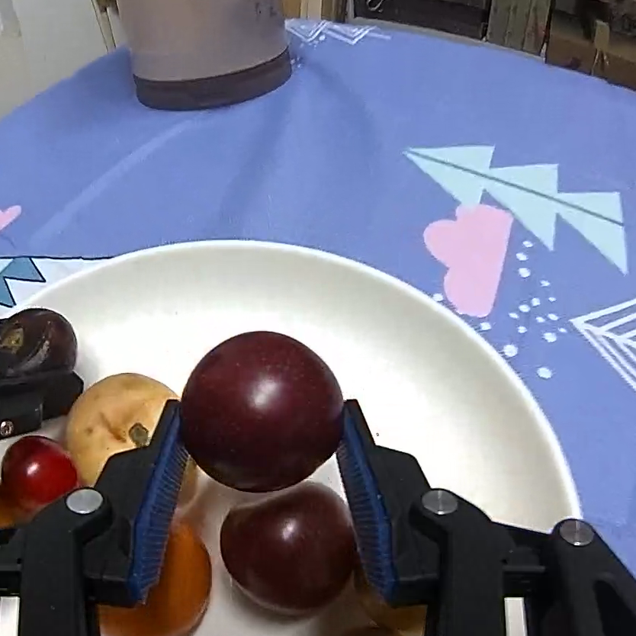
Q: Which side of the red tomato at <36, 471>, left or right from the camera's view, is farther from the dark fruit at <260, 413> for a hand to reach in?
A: left
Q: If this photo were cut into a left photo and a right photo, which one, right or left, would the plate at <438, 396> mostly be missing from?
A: left
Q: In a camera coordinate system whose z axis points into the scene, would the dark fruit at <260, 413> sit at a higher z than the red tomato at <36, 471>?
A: no
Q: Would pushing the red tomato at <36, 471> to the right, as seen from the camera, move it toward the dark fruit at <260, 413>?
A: yes
